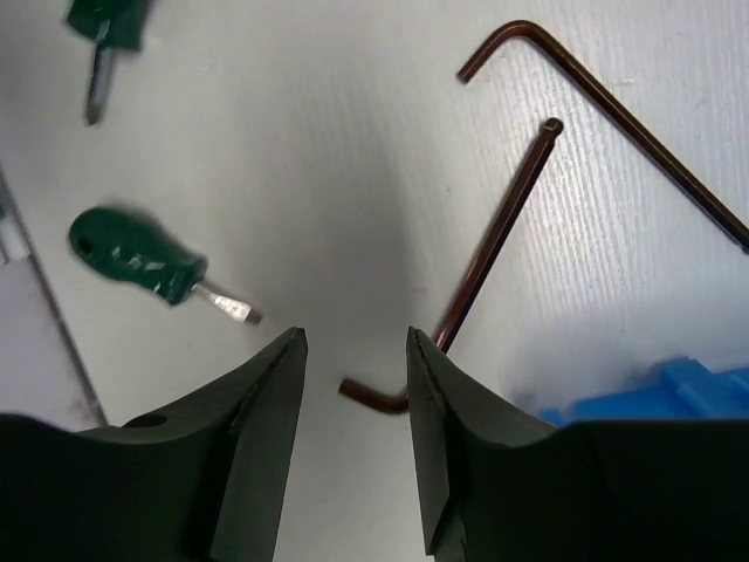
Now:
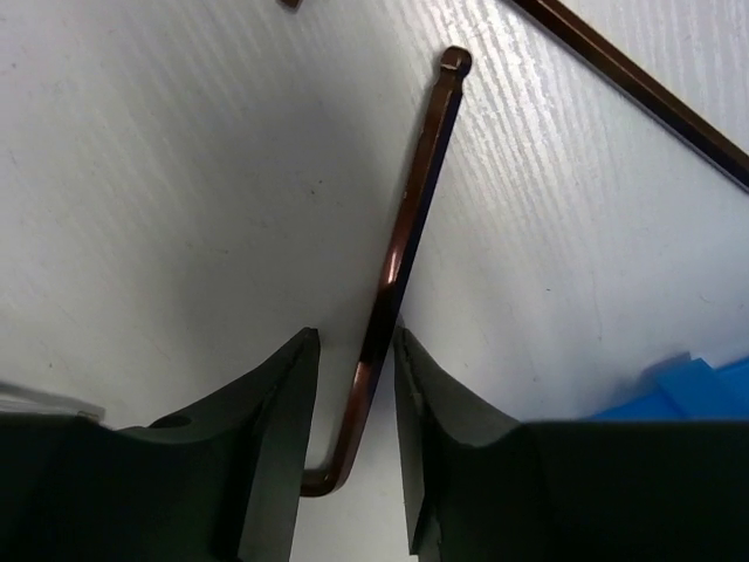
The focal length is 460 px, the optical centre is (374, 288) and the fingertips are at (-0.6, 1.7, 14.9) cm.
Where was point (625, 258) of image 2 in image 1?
[646, 273]
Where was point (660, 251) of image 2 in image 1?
[671, 272]
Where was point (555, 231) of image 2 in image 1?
[600, 245]
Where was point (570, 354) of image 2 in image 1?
[599, 338]
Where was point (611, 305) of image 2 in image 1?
[633, 305]
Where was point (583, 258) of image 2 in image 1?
[617, 270]
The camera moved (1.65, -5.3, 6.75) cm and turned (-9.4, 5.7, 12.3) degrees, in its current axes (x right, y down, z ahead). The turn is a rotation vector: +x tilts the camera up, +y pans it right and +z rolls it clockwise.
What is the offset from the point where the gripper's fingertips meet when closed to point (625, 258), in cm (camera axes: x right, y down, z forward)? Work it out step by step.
Same point in image 1: (646, 273)
Lens distortion: small
Corrected for the turn = (646, 273) rotated by (9.4, -5.7, -12.3) degrees = (577, 148)
Disparity in y = 148 − 258 = -110 px
Pixels from centre = 148 − 288 = -140 px
Depth = (focal length × move down − pixels from centre × move ahead) ÷ disparity = (460 × (-5.3) − (-140) × 6.75) ÷ (-110) = (-2438 − (-945)) ÷ (-110) = -1493 ÷ (-110) = 13.6 cm
Right of the camera = (x − centre x) × depth ÷ focal length = (625 − 374) × 13.6 ÷ 460 = 7.4 cm
Down from the camera = (y − centre y) × depth ÷ focal length = (258 − 288) × 13.6 ÷ 460 = -0.9 cm
From the fingertips = (right, down, depth) − fingertips = (7.4, -0.9, 13.6) − (-0.6, 1.7, 14.9) = (8.0, -2.6, -1.3) cm
Between the fingers? no
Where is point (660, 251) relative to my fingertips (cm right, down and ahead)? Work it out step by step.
Same point in image 1: (671, 272)
Lens distortion: small
Corrected for the turn = (671, 272) rotated by (9.4, -5.7, -12.3) degrees = (600, 142)
Disparity in y = 142 − 251 = -109 px
Pixels from centre = 142 − 288 = -146 px
Depth = (focal length × move down − pixels from centre × move ahead) ÷ disparity = (460 × (-5.3) − (-146) × 6.75) ÷ (-109) = (-2438 − (-985.5)) ÷ (-109) = -1452.5 ÷ (-109) = 13.3 cm
Right of the camera = (x − centre x) × depth ÷ focal length = (660 − 374) × 13.3 ÷ 460 = 8.3 cm
Down from the camera = (y − centre y) × depth ÷ focal length = (251 − 288) × 13.3 ÷ 460 = -1.1 cm
From the fingertips = (right, down, depth) − fingertips = (8.3, -1.1, 13.3) − (-0.6, 1.7, 14.9) = (8.9, -2.8, -1.6) cm
Between the fingers? no
